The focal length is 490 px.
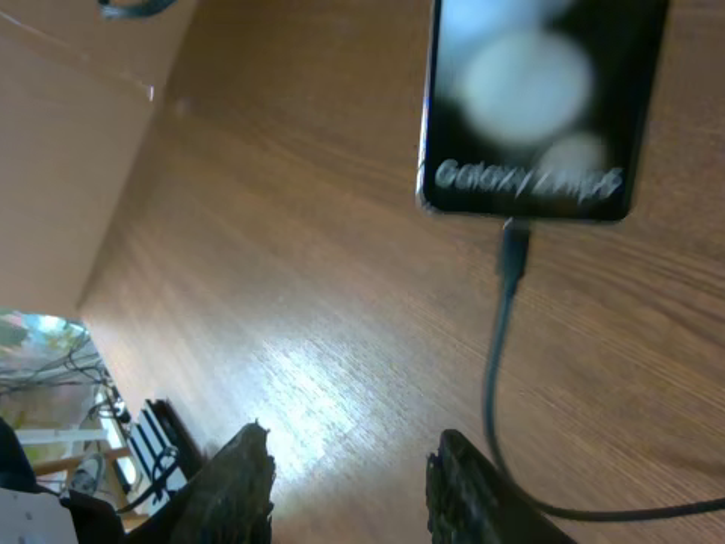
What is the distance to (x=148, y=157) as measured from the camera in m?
0.736

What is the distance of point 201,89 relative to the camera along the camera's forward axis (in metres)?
0.668

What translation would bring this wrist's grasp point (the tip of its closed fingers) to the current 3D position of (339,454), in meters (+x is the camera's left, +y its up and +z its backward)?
(0.017, -0.107, -0.287)

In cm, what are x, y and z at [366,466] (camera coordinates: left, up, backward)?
(-0.3, -14.4, -36.2)

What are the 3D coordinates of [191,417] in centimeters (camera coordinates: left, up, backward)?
(18.3, -15.6, -52.0)

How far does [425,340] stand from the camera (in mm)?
353

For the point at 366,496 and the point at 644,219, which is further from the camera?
the point at 366,496

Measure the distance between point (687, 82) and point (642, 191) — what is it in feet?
0.218

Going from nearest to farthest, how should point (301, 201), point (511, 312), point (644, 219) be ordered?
point (644, 219)
point (511, 312)
point (301, 201)

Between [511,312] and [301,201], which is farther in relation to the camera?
[301,201]

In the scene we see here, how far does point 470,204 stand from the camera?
0.169 meters

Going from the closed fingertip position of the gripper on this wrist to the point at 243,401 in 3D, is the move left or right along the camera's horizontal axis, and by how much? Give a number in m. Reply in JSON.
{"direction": "left", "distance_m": 0.112}

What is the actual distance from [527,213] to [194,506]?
14.0cm

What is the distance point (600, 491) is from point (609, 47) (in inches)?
8.80

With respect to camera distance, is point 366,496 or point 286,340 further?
point 286,340

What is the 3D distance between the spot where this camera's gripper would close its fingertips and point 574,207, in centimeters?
11.4

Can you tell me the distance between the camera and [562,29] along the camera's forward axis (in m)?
0.151

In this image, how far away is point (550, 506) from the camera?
27.6cm

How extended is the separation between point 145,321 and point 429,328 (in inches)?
17.00

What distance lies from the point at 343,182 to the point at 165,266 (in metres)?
0.309

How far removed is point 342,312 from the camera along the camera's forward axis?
0.411 m

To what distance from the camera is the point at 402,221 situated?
1.279 ft

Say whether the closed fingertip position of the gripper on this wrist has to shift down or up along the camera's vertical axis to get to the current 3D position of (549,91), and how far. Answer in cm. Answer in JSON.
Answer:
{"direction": "up", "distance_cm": 9.2}

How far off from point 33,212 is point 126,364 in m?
0.284

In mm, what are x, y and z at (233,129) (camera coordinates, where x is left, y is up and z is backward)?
(156, 173, -590)

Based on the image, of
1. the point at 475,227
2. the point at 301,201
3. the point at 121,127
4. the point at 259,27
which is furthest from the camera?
the point at 121,127

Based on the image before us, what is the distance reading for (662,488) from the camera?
245mm
